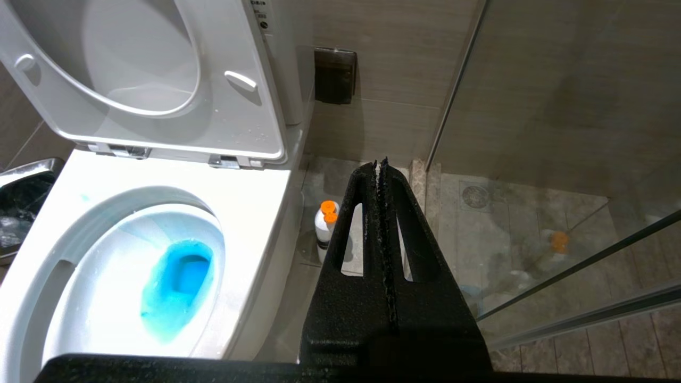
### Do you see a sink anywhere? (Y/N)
N

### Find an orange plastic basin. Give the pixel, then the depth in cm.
I don't see the orange plastic basin anywhere in the frame.

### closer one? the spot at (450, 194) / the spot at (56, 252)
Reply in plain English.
Closer: the spot at (56, 252)

